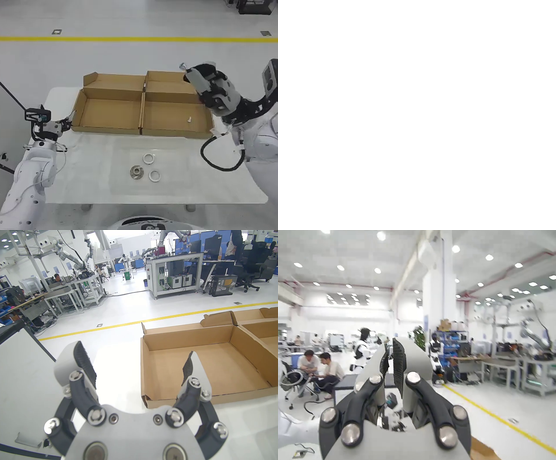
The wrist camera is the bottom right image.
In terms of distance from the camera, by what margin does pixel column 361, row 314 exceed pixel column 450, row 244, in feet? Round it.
11 feet
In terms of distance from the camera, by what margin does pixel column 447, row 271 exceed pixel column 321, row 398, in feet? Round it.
5 feet
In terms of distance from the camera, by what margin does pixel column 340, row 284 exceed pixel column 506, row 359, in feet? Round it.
8 feet
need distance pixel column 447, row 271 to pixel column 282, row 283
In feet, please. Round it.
24 feet
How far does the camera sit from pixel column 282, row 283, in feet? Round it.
17 feet
